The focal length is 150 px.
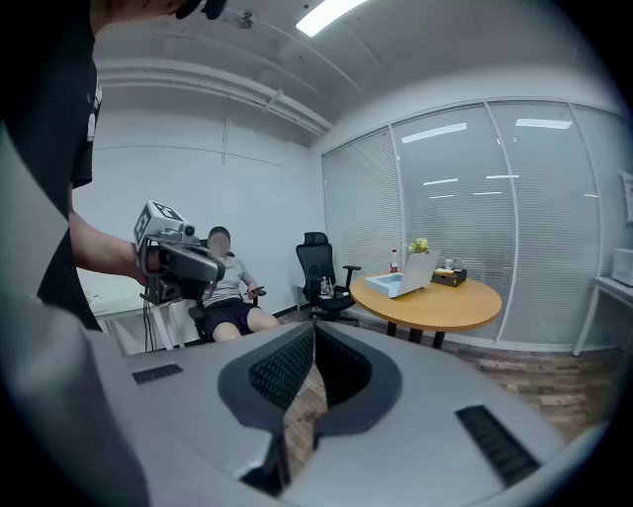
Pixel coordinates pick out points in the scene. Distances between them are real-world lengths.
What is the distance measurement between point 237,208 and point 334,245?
135.3 cm

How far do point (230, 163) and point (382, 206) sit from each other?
1832mm

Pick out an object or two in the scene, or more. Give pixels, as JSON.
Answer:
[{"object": "box", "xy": [398, 283]}]

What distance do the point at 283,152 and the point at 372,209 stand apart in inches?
59.80

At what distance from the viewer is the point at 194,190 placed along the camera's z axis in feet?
4.067

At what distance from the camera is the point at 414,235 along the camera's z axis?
1356 mm

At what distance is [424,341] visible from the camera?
1.186 m

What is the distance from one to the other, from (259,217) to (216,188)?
601 mm

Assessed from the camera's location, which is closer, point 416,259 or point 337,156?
point 416,259

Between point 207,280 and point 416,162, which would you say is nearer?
point 207,280

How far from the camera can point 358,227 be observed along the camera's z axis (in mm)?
1825

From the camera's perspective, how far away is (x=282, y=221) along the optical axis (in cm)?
193.9

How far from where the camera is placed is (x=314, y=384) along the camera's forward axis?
92.0 centimetres

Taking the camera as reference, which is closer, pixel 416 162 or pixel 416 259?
pixel 416 259

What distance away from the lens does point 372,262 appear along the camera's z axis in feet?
5.670

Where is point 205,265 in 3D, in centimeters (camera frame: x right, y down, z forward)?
(-14.6, 2.1, 16.7)

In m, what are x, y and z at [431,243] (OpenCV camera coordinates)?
(1.112, -0.064, 1.240)

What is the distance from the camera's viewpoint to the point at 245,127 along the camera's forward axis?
153.8 cm
